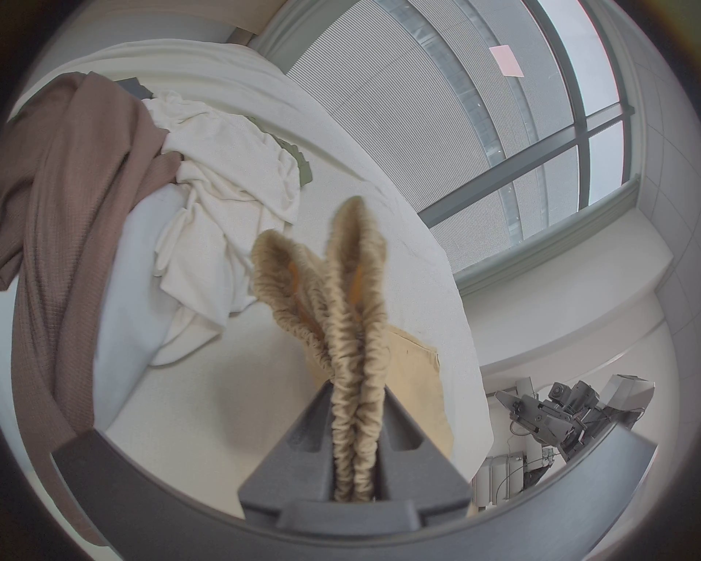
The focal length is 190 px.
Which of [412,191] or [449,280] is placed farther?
[412,191]

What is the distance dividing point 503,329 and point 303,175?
7.037ft

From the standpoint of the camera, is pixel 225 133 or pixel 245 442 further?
pixel 225 133

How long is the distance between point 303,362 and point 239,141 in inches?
10.17

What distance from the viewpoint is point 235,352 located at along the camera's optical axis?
5.55 inches

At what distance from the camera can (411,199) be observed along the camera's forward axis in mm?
1331

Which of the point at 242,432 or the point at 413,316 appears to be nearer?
the point at 242,432

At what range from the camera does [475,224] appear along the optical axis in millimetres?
1343

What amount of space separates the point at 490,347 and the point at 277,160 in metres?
2.19

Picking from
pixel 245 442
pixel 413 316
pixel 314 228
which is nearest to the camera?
pixel 245 442

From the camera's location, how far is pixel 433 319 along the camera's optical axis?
1.777 ft

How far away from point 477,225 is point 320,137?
1452 millimetres

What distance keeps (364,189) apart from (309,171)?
297 millimetres

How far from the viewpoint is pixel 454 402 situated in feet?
1.40

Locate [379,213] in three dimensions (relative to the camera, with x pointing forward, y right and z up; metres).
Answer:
(0.547, 0.089, 0.201)

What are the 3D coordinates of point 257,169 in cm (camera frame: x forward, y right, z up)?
(17.8, -10.1, 12.3)

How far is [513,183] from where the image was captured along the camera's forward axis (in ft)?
3.42

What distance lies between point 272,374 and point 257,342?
3.3 centimetres

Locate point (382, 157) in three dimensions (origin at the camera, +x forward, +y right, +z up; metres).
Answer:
(1.087, 0.216, 0.800)

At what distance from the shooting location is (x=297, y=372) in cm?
17.5

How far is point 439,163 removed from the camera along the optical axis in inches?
43.22

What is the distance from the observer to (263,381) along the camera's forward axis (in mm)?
147

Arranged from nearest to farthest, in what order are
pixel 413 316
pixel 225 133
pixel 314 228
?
pixel 225 133, pixel 314 228, pixel 413 316
